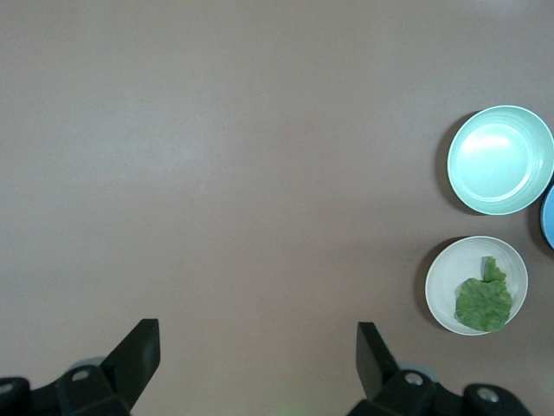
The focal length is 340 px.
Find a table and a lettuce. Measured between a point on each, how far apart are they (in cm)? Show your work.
Table: pixel (258, 339), depth ≈ 67.1 cm
Lettuce: pixel (484, 300), depth ≈ 64.4 cm
Offset in the image plane ≈ 44.7 cm
Depth offset = 67.1 - 64.4 = 2.7 cm
Distance = sqrt(offset in the image plane^2 + depth offset^2) = sqrt(44.7^2 + 2.7^2) = 44.8 cm
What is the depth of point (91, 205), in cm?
63.3
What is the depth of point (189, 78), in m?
0.605
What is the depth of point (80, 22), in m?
0.590
